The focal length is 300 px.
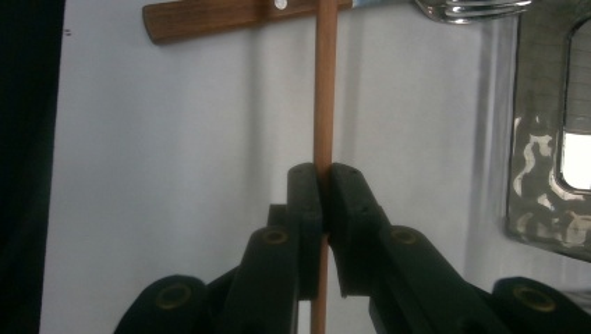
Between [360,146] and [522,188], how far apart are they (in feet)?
0.317

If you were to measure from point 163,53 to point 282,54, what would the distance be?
57 millimetres

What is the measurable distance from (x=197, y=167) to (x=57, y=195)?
6.2 centimetres

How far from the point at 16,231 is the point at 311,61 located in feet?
0.602

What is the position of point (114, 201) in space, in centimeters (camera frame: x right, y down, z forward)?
(-8.4, 1.6, 14.0)

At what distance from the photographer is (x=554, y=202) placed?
0.153 m

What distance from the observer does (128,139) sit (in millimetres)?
141

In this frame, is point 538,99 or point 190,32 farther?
point 538,99

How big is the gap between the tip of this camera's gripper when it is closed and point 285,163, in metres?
0.047

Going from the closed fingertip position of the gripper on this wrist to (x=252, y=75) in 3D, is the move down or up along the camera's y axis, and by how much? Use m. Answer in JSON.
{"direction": "up", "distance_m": 0.052}

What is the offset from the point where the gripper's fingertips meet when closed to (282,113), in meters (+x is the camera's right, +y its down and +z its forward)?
(-0.015, -0.034, 0.043)

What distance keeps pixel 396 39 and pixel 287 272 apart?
0.155 meters

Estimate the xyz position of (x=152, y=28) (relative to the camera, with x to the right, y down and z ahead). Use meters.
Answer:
(-0.062, -0.061, 0.132)

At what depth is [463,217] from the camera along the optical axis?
17.8 cm

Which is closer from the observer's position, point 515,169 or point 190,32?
point 190,32

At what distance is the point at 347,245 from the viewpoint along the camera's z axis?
0.070 meters

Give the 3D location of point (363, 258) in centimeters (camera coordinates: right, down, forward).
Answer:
(1.6, 2.1, 7.1)

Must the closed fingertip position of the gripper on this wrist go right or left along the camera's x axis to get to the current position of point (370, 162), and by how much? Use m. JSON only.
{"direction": "right", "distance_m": 0.032}

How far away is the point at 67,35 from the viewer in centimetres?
13.4

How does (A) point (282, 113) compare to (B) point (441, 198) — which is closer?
(A) point (282, 113)

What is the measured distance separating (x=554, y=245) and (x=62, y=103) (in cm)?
24.8

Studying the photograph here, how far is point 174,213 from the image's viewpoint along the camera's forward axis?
14.6cm

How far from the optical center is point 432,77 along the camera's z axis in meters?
0.172

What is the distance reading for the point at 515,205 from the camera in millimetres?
175

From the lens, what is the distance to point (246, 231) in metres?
0.153
